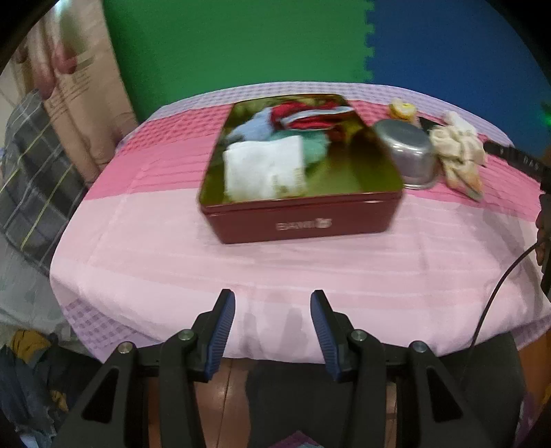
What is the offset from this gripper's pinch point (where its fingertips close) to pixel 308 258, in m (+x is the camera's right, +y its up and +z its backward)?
(0.032, 0.017, -0.047)

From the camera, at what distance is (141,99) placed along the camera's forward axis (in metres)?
0.51

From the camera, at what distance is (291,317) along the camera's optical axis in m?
0.15

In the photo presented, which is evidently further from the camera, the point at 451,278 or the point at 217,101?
the point at 217,101

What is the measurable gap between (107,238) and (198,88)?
521 millimetres

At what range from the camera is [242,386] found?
0.56 metres

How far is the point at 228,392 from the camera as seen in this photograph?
1.795 feet

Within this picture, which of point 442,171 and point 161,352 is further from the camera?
point 442,171

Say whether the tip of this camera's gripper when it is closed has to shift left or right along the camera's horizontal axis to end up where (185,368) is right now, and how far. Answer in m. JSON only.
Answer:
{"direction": "left", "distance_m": 0.029}

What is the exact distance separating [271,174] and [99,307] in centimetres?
25.8

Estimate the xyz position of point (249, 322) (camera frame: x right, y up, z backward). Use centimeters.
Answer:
(-1.7, -6.6, -15.4)

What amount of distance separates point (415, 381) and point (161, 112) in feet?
2.32

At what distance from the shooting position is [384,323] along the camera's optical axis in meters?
0.14

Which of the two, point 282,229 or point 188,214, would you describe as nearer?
point 282,229

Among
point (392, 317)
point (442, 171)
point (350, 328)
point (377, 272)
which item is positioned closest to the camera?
point (350, 328)

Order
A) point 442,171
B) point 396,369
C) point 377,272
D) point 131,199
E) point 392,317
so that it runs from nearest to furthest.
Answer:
point 396,369
point 392,317
point 377,272
point 442,171
point 131,199

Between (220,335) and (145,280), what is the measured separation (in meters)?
0.15

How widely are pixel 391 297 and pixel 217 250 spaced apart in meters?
0.16

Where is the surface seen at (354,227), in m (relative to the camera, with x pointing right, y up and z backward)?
(0.072, 0.008, -0.174)

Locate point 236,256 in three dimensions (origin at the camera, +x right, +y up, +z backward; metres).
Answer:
(-0.032, -0.017, -0.189)

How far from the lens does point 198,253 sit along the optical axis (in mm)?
196

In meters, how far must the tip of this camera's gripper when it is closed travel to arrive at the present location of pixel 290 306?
0.04

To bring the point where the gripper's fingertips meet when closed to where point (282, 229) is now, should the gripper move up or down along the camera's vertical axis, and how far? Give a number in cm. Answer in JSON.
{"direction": "up", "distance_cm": 4.1}

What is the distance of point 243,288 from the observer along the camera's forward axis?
17.0 cm

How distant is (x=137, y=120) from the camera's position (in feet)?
1.88

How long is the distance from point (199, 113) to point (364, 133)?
378 mm

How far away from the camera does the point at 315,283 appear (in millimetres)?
164
